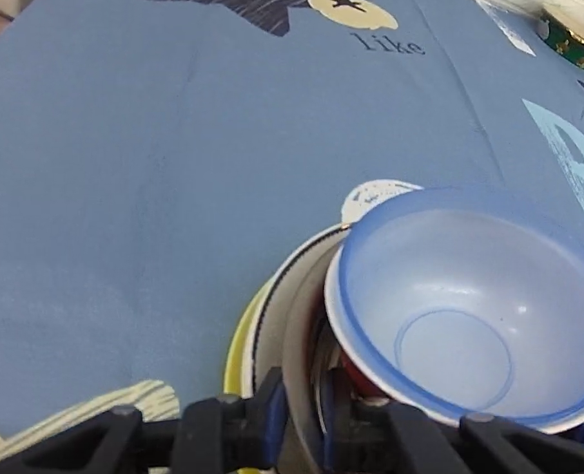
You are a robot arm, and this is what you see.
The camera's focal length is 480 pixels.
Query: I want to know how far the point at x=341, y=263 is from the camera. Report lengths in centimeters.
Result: About 15.8 cm from the camera.
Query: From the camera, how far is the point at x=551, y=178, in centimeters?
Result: Close to 38.6 cm.
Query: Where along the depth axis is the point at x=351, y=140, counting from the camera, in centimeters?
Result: Maybe 33.4 cm.
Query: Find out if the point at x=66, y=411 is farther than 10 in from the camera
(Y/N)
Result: N
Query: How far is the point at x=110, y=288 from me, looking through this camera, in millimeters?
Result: About 214 mm.
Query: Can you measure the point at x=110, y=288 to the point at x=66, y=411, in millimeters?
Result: About 63 mm.
